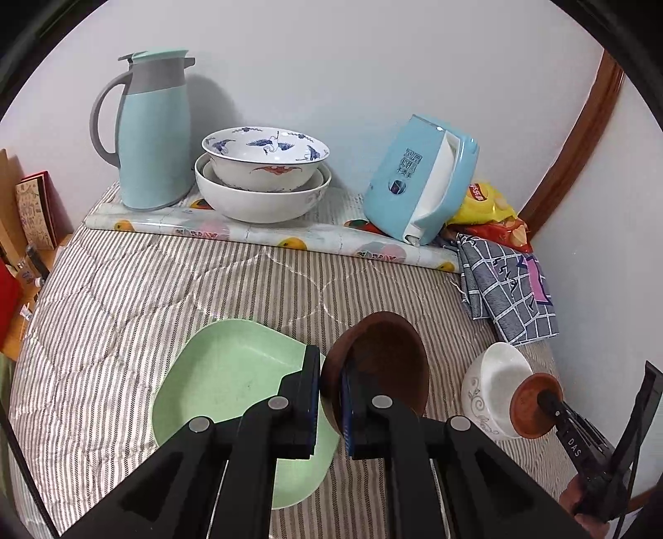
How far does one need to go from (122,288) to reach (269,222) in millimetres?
206

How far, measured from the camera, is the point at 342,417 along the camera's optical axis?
0.09 m

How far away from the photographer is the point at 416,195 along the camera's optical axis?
0.34 meters

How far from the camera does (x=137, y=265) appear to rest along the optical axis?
0.25 m

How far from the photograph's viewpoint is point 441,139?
0.28 meters

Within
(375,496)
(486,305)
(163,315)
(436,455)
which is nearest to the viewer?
(436,455)

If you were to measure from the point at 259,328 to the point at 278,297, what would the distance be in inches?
3.08

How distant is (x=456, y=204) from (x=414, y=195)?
73 millimetres

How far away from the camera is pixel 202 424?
6.2 cm

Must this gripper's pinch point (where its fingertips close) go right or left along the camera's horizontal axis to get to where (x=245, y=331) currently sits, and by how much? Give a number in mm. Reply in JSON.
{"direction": "left", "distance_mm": 70}

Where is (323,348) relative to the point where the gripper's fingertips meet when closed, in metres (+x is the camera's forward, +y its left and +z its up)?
(0.132, 0.003, -0.029)

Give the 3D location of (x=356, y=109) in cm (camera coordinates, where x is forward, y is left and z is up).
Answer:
(35.7, -5.0, 30.7)

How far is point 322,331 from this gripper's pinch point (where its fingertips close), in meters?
0.14

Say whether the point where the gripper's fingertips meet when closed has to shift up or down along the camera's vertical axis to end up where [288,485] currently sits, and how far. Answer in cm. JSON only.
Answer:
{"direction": "down", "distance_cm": 12.0}

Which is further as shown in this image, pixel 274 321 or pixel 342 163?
pixel 342 163

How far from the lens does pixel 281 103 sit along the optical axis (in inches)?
13.27

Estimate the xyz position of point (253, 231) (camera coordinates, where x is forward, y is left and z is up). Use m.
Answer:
(0.310, 0.094, 0.072)

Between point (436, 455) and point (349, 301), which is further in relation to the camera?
point (349, 301)

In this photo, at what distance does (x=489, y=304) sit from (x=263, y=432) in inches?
14.62

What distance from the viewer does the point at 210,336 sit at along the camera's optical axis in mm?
200

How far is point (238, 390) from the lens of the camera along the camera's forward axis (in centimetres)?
19.8

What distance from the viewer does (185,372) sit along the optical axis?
0.18 meters

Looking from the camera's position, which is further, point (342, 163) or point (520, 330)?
point (342, 163)

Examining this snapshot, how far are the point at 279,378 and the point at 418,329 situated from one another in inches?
7.51

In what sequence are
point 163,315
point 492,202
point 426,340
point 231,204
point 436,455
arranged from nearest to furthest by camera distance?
point 436,455, point 163,315, point 231,204, point 426,340, point 492,202

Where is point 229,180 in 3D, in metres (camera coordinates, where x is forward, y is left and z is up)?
(0.276, 0.120, 0.132)

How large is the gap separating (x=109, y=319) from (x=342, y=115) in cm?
45.6
